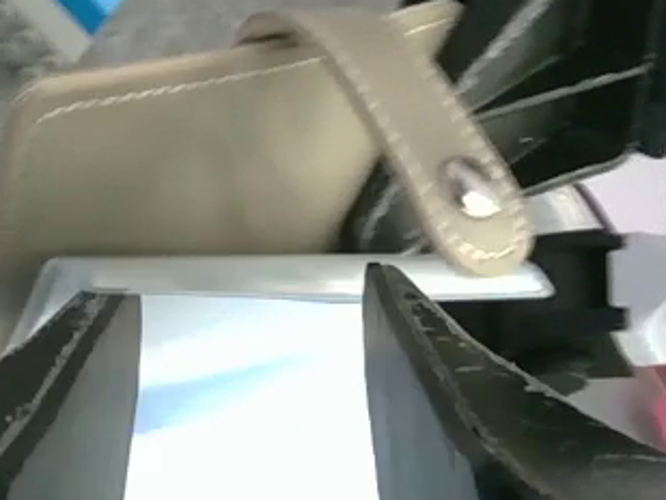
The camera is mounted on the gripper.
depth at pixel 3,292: 141 mm
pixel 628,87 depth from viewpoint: 214 mm
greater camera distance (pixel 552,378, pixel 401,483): pixel 552,378
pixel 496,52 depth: 188 mm
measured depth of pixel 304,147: 169 mm
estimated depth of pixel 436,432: 87 mm
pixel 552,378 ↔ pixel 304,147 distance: 408 mm
